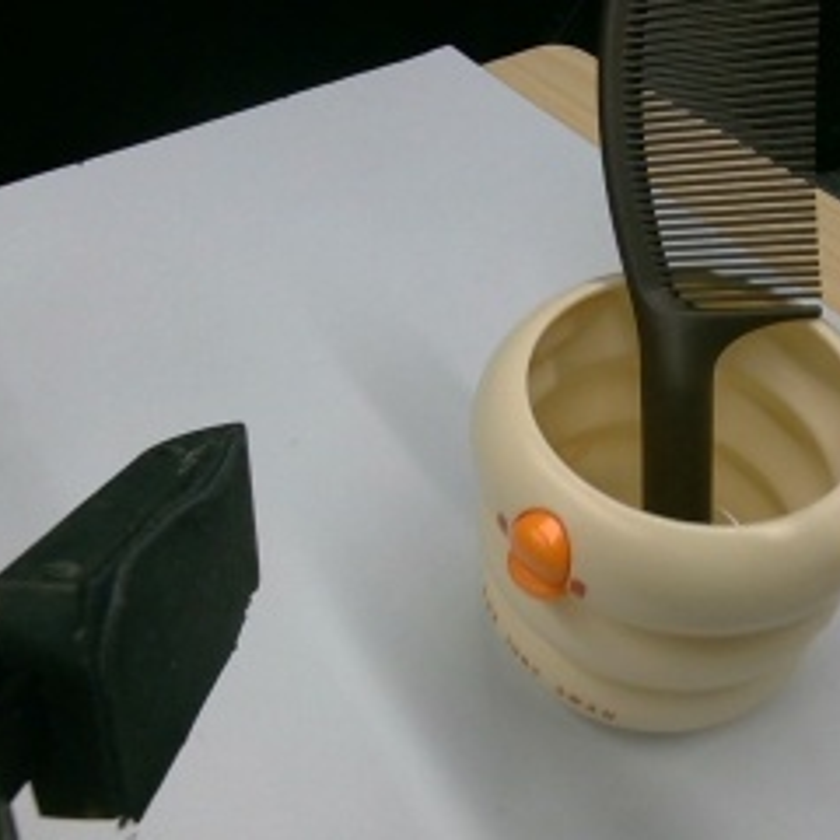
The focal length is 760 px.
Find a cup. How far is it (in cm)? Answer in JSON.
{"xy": [659, 614], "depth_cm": 16.1}
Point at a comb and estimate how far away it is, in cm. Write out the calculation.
Pixel: (708, 85)
Opposite edges: (626, 261), (818, 258)
Apparent span = sqrt((818 - 626)^2 + (261 - 258)^2) = 192 px
Real span ≈ 4.7 cm
Depth = focal length * real span / apparent span = 760 * 4.7 / 192 = 18.6 cm
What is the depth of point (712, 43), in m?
0.180
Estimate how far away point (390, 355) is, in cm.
32.4
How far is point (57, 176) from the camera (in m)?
0.413
